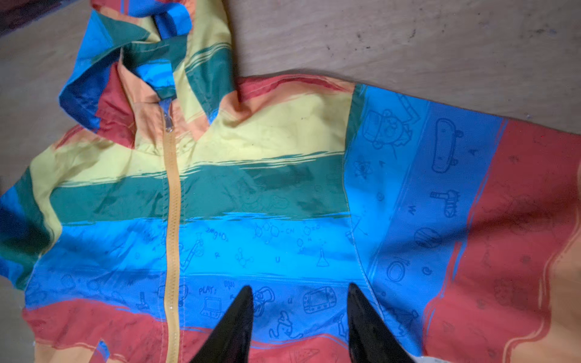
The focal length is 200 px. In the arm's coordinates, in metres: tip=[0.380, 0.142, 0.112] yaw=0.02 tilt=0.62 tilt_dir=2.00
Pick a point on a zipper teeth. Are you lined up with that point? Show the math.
Zipper teeth: at (170, 159)
Where the gripper would land if lowered vertically: (321, 251)
Gap right in the image ≈ -0.179 m
Gap up in the image ≈ 0.088 m
Image right, in the arm's axes = (cos(yaw), sin(yaw)) = (cos(0.02), sin(0.02)) = (1.000, 0.020)
Image up, in the arm's axes = (-sin(yaw), cos(yaw)) = (-0.020, 1.000)
Move = gap right * image right + gap up * image up = -0.179 * (1.000, 0.020) + 0.088 * (-0.020, 1.000) = (-0.181, 0.084) m
Target = tip + move = (0.380, 0.142) + (-0.181, 0.084) = (0.199, 0.226) m
Distance to move = sqrt((-0.181)^2 + 0.084^2) = 0.200 m
Lined up (within 0.02 m)? 0.200 >= 0.02, so no
